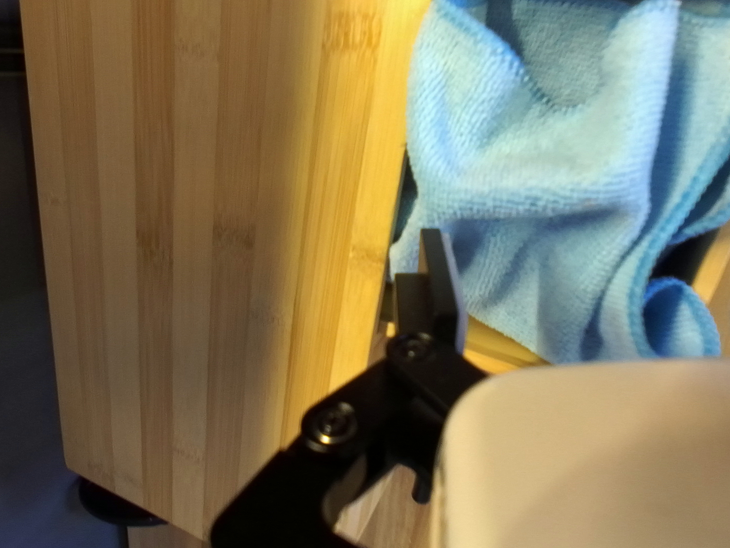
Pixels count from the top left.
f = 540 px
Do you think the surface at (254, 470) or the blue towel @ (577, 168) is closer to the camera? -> the blue towel @ (577, 168)
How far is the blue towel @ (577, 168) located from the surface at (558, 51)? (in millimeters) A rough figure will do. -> 52 mm
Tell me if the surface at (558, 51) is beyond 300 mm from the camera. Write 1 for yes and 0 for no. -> 0
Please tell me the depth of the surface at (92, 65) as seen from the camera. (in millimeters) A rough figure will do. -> 234 mm
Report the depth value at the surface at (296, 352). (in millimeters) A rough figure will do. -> 241 mm
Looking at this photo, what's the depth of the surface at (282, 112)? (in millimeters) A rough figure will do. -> 204 mm
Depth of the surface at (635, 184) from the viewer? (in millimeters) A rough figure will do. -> 146 mm
